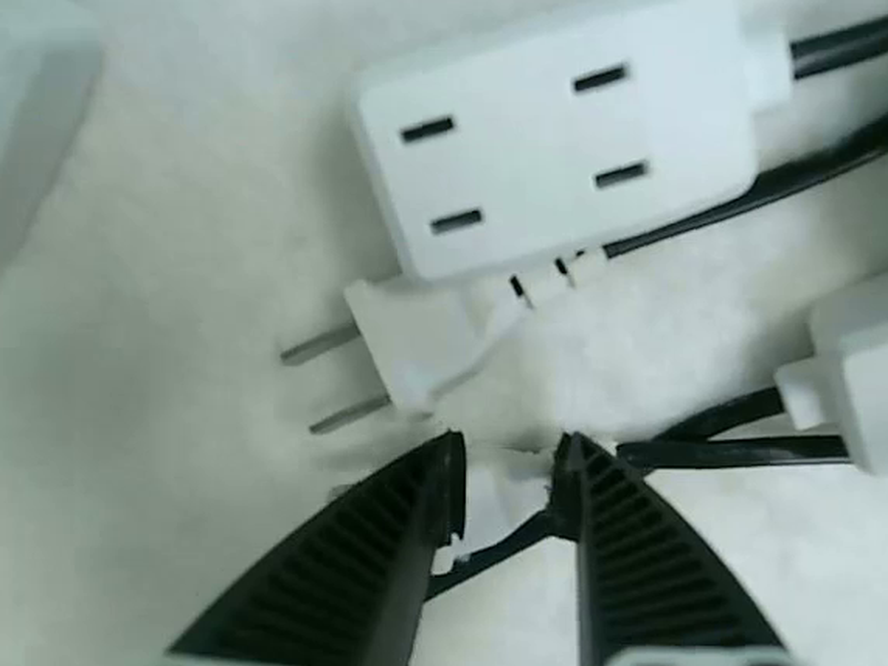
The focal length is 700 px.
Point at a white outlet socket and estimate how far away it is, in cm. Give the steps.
Position in the image: (561, 132)
Edge pixels: (375, 190), (791, 65)
Size in pixels = √((791 - 375)² + (190 - 65)²) = 434 px
Real size ≈ 6.2 cm
Depth = focal length × real size / size in pixels = 700 × 6.2 / 434 = 10.0 cm
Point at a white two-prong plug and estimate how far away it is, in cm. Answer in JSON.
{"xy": [407, 336], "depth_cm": 12.5}
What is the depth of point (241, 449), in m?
0.148
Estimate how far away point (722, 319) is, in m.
0.130
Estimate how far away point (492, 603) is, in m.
0.161
